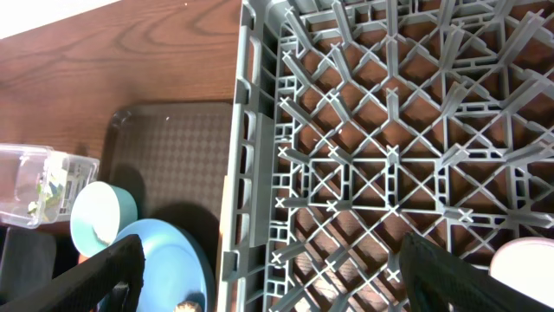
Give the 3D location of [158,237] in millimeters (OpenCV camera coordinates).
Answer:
(-174, 124, 422)

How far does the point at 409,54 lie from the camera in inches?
12.76

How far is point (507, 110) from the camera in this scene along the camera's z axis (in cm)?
27.4

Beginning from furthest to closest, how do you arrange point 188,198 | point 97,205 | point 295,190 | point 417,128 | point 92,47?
point 92,47 → point 97,205 → point 188,198 → point 295,190 → point 417,128

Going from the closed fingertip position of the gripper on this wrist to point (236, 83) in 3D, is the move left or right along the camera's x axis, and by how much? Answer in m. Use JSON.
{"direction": "left", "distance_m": 0.042}

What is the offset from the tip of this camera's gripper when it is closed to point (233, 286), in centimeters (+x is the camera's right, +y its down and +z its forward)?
(-4.5, 10.9, 21.2)

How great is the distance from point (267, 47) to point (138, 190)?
32.4 centimetres

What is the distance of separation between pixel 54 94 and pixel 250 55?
55.0 centimetres

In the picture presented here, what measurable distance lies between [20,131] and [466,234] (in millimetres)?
914

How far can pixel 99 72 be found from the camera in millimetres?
583

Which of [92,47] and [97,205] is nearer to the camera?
[97,205]

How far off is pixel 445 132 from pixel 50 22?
0.895 meters

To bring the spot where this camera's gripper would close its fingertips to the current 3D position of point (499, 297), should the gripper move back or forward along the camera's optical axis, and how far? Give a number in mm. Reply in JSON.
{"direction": "back", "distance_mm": 35}

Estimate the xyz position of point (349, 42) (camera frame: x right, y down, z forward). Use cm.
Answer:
(9.6, -14.4, 36.0)

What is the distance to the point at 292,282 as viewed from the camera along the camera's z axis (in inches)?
13.41

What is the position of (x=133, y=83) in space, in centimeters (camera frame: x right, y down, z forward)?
(-26.9, -13.6, 53.5)

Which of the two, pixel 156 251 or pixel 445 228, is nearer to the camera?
pixel 445 228

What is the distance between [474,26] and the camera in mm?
302

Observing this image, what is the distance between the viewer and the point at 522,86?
9.39 inches

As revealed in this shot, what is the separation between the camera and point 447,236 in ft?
0.932

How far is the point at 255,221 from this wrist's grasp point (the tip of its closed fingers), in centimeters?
24.5

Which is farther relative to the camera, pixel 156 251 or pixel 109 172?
pixel 109 172

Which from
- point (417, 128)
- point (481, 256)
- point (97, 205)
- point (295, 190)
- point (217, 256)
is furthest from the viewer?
point (97, 205)

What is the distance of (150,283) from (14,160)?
49.8 centimetres

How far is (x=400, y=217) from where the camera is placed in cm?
31.0

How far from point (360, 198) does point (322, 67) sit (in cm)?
17.4

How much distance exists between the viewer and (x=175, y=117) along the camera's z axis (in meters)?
0.474
